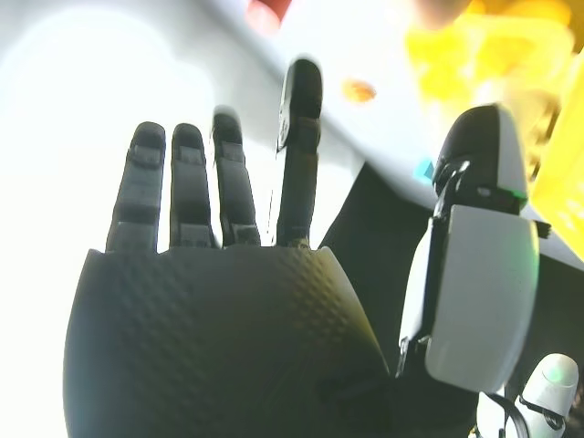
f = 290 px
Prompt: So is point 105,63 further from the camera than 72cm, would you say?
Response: No.

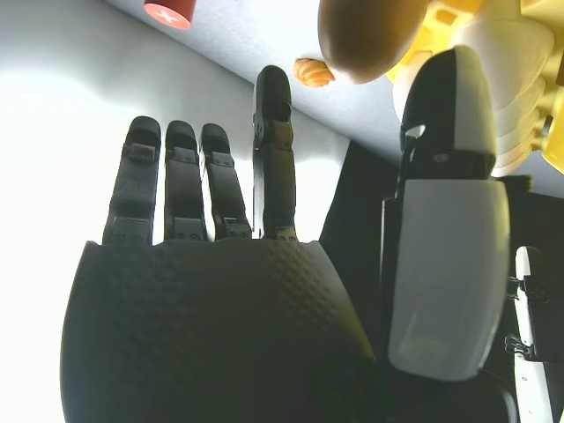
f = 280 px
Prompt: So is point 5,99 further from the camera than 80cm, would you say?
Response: No.

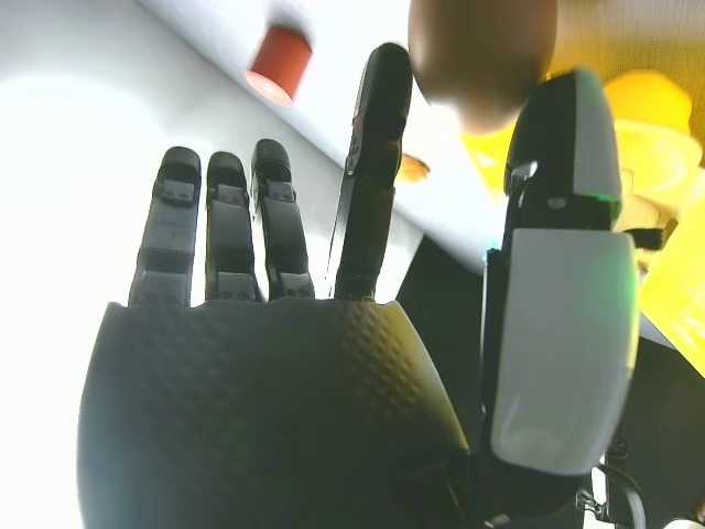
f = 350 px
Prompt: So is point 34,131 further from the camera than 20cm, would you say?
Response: Yes.

